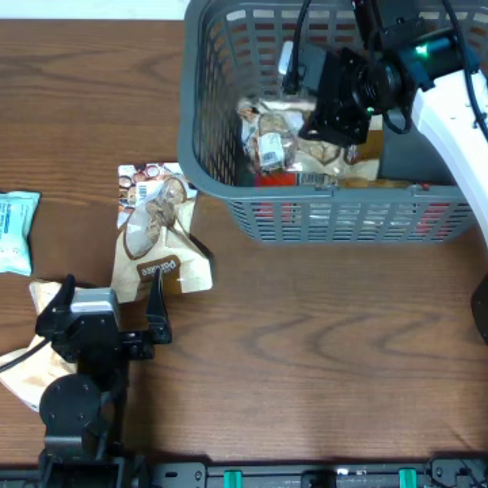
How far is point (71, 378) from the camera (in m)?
0.60
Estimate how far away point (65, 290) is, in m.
0.72
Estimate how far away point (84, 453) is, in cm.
58.7
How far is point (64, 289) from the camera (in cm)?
72.4
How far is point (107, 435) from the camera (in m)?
0.65
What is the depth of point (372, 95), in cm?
70.2
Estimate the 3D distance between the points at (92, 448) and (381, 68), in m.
0.46
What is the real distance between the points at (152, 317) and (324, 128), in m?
0.30
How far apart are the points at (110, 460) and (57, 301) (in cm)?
19.1
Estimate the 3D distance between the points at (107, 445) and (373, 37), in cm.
51.2
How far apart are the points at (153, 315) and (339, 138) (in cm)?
30.5
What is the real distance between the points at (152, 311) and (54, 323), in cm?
10.6
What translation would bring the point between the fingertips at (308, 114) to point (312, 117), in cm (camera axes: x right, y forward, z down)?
0.4, -8.6, 2.1
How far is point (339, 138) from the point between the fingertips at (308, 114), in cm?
9.1
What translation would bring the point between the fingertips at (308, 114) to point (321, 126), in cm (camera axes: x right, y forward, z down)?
1.5, -8.6, 3.3
